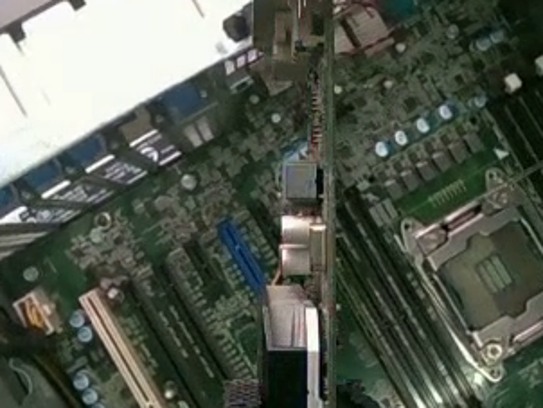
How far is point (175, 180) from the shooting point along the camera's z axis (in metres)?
0.397

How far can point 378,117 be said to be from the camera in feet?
1.312

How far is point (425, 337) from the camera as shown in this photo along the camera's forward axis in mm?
397

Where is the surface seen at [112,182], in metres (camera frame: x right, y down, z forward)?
(-0.079, -0.011, 0.348)

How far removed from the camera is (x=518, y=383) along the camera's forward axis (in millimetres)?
400

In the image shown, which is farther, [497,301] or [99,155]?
[497,301]

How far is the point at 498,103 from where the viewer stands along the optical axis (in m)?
0.400

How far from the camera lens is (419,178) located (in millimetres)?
399

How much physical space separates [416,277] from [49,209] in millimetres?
201

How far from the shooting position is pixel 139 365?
0.383 m

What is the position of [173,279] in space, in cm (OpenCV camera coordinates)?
(-5.3, 4.1, 38.6)

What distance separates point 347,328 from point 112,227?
14.2 centimetres

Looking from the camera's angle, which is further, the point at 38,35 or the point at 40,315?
the point at 38,35

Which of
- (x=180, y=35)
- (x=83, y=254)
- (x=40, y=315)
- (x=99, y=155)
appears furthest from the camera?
(x=83, y=254)

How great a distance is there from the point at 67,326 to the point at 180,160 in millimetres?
111

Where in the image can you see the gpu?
[306, 266]

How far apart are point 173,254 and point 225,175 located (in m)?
0.053

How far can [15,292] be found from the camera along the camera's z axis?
39.2 centimetres
